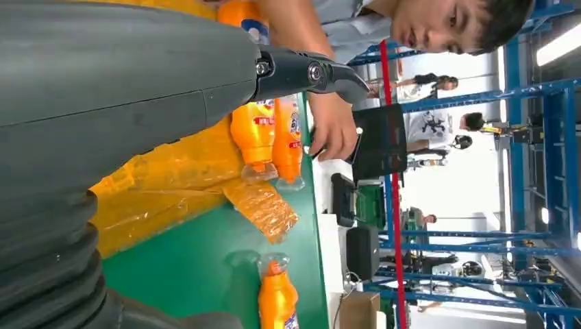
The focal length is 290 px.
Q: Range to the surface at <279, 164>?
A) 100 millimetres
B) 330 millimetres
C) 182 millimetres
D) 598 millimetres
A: D
